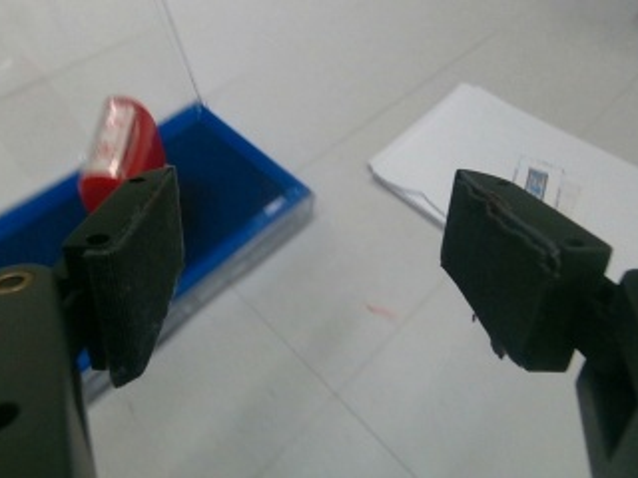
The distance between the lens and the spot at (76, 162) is 21.7 centimetres.
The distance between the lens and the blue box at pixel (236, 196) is 19.9 centimetres.
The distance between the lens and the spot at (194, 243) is 18.3 centimetres.
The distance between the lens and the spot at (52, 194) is 18.4 centimetres.
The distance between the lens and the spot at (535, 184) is 23.8 centimetres.
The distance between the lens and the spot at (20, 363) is 5.5 centimetres.
